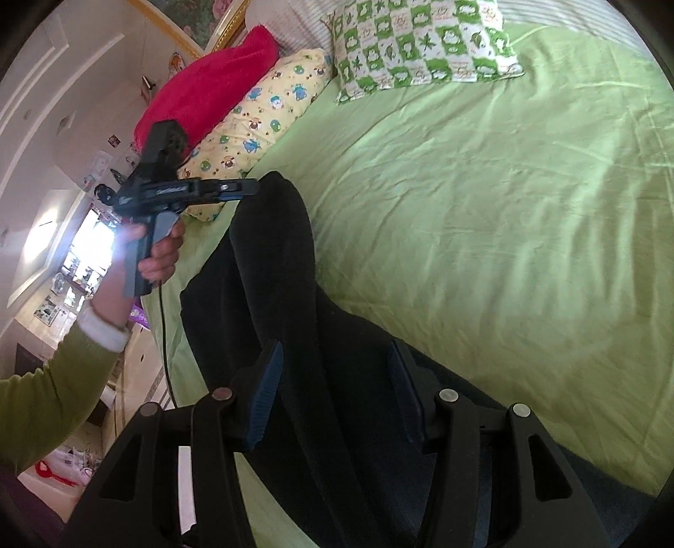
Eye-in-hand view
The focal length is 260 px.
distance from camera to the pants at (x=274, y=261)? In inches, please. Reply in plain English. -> The camera is separated from the pants at (x=274, y=261) by 8.2 in.
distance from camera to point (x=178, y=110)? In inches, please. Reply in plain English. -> The camera is separated from point (x=178, y=110) by 15.6 in.
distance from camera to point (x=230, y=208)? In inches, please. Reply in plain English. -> The camera is separated from point (x=230, y=208) by 18.1 in.
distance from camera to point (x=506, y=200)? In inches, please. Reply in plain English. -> The camera is separated from point (x=506, y=200) by 6.2 in.
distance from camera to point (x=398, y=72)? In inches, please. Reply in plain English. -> The camera is separated from point (x=398, y=72) by 12.0 in.
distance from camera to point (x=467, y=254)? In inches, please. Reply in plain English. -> The camera is separated from point (x=467, y=254) by 6.3 in.
